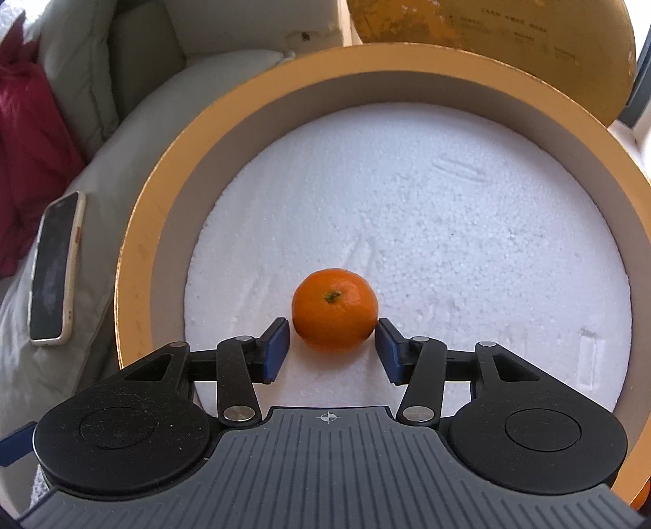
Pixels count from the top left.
Operator: Need depth of the spot at (295, 234) from the camera.
1) 0.209 m
2) 0.315 m
3) 0.711 m
4) 0.473 m
Robot: 1
Operator: how far away is the spot at (433, 313) from the camera in this shot
1) 0.174 m
2) 0.300 m
3) 0.059 m
4) 0.101 m
Robot: 1
Operator: Camera distance of the spot at (218, 228)?
1) 0.316 m
2) 0.218 m
Robot: 2
Operator: What distance separates the spot at (109, 75) from the camera?
1) 0.207 m
2) 0.340 m
Robot: 2
